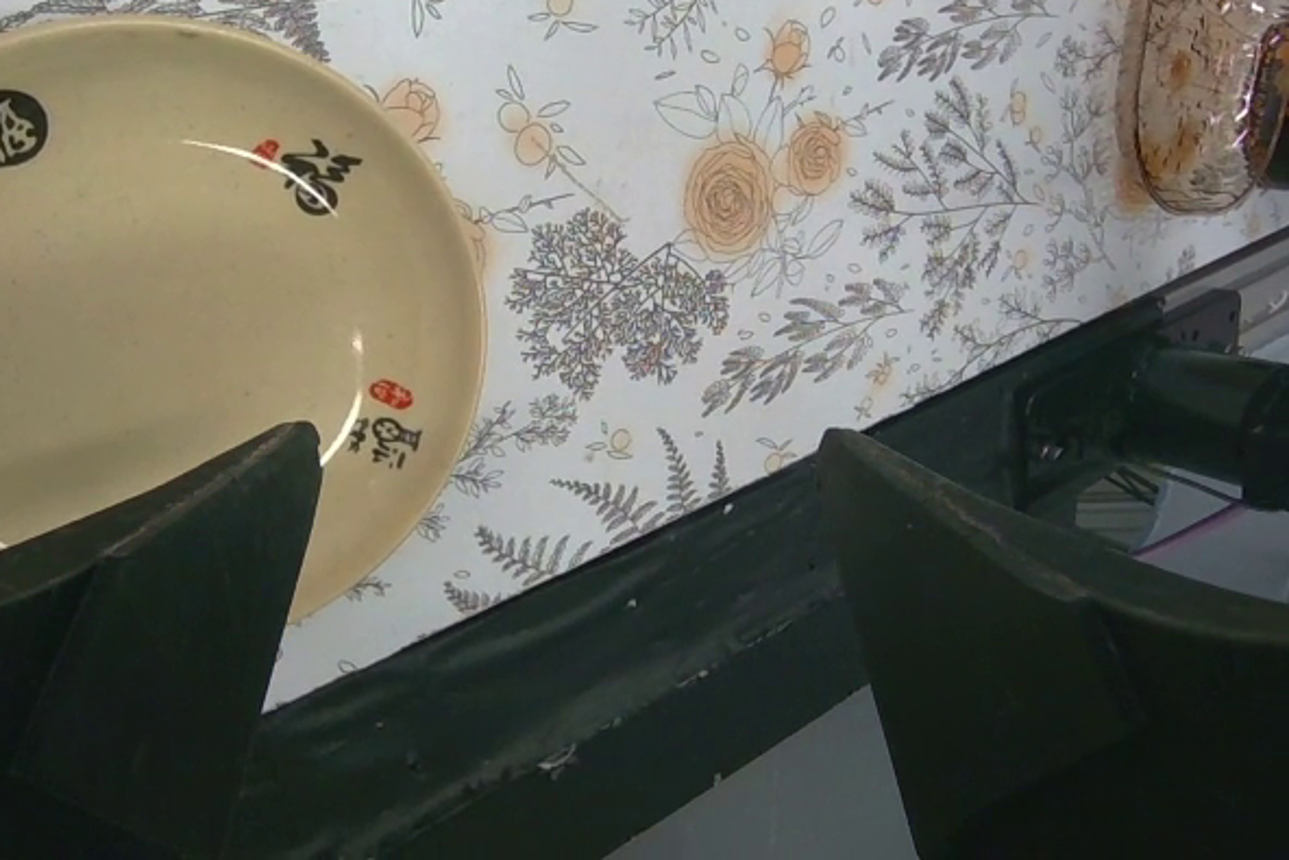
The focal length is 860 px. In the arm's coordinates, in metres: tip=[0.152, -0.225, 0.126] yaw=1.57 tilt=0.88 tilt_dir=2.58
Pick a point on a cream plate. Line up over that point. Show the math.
Cream plate: pixel (173, 244)
Spot straight below the gripper: (366, 356)
Gap right in the image ≈ -0.047 m
Gap up in the image ≈ 0.032 m
Image right, in the arm's axes = (cos(yaw), sin(yaw)) = (cos(1.57), sin(1.57)) = (0.001, 1.000)
Image up, in the arm's axes = (-sin(yaw), cos(yaw)) = (-1.000, 0.001)
Move = gap right × image right + gap up × image up = -0.047 × (0.001, 1.000) + 0.032 × (-1.000, 0.001) = (-0.032, -0.047) m
New position = tip + move = (0.152, -0.225) + (-0.032, -0.047) = (0.120, -0.272) m
Distance to move = √((-0.032)² + (-0.047)²) = 0.057 m
Lined up to begin with (within 0.02 m)? 0.057 ≥ 0.02, so no
